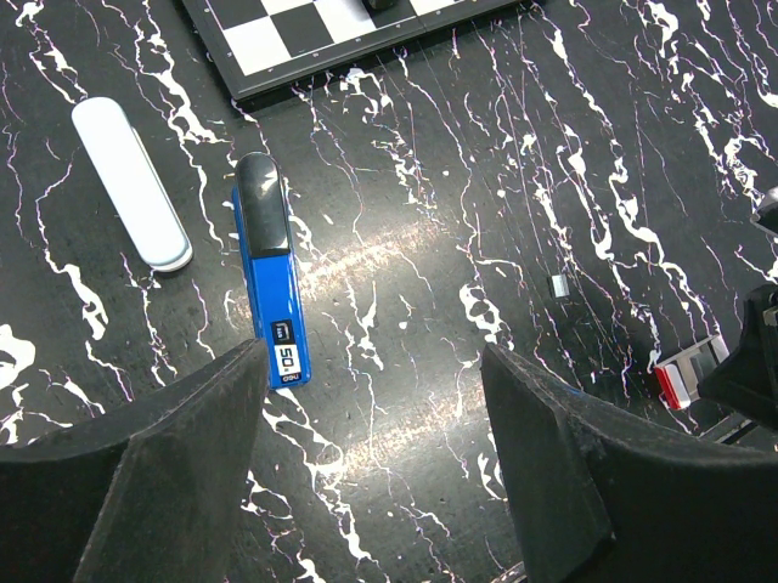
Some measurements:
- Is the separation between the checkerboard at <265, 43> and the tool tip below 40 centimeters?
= Yes
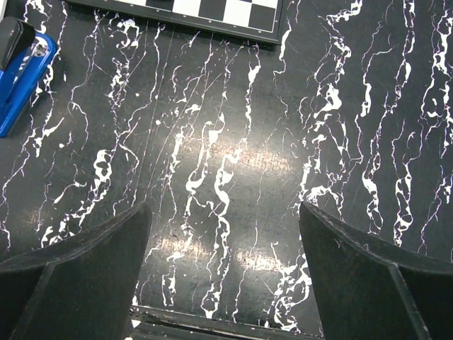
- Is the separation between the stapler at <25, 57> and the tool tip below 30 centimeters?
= No
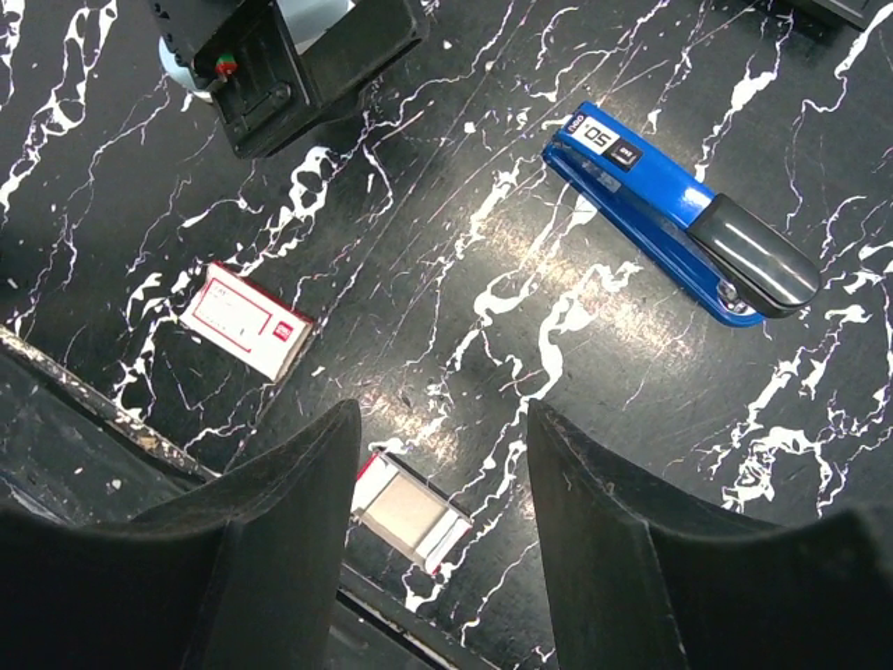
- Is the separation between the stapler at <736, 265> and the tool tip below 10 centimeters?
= No
